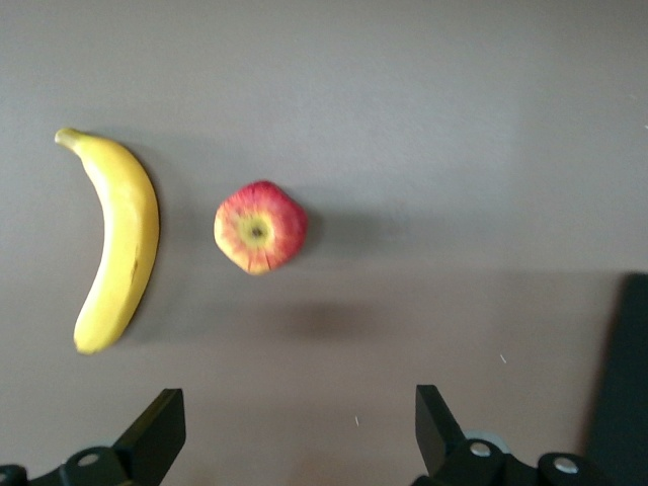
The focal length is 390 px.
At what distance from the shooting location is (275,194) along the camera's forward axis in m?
0.282

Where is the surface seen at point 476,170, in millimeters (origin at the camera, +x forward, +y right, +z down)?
(324, 124, -64)

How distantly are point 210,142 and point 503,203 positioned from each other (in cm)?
25.1

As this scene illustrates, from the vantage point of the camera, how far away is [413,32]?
307 mm

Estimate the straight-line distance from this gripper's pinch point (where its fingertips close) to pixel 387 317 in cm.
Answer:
19.6

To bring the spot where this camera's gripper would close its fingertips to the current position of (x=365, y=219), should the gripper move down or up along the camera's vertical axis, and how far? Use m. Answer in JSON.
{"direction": "up", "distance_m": 0.086}

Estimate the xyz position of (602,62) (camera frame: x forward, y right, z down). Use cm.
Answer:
(30.6, 21.7, -14.6)

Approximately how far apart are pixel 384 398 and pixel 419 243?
0.148 m

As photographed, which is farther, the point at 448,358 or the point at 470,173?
the point at 448,358

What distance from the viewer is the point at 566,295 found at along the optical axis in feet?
1.116

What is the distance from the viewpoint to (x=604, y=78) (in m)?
0.308

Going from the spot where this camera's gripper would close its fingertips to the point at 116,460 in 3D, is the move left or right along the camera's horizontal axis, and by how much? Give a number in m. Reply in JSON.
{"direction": "left", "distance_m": 0.045}

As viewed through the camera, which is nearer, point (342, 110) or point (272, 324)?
point (342, 110)

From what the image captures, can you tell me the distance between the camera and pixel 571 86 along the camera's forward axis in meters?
0.310

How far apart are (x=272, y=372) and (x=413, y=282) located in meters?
0.153

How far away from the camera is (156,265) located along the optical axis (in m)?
0.348

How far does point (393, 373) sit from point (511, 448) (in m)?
0.137

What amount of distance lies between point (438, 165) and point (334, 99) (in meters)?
0.101

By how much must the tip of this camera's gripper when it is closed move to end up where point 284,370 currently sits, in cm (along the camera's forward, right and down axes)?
(19.7, -2.9, 5.1)

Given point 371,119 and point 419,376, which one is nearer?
point 371,119

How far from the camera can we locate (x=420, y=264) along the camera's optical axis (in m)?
0.340

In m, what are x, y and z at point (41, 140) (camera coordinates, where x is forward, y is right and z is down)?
(0.331, -0.244, -0.091)

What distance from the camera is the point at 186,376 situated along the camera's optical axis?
36.6cm

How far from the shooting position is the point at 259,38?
31.1cm

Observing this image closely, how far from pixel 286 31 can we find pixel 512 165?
213 mm
